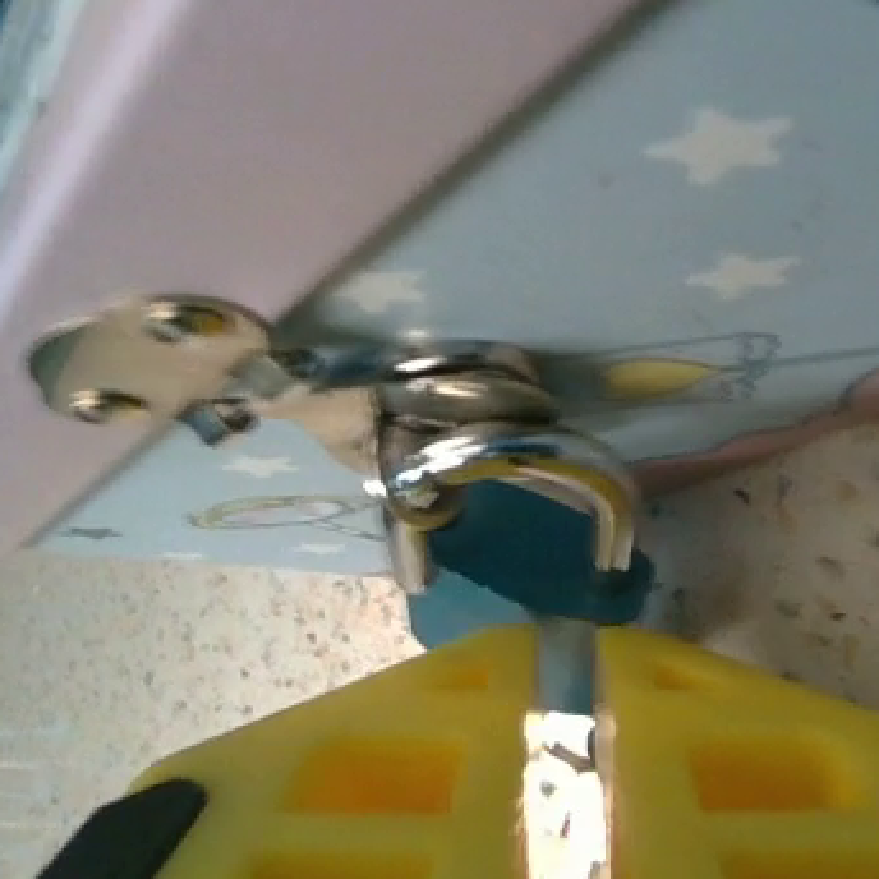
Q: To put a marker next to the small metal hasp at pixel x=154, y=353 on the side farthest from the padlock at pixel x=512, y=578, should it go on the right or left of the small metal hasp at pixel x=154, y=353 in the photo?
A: left
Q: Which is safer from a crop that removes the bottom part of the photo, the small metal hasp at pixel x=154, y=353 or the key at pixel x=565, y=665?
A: the small metal hasp
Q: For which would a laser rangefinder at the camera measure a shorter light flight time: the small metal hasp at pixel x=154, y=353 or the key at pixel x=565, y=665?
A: the small metal hasp
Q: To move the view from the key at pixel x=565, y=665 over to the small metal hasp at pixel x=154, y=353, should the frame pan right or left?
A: left
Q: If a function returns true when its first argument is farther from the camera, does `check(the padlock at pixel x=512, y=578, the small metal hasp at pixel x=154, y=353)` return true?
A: yes
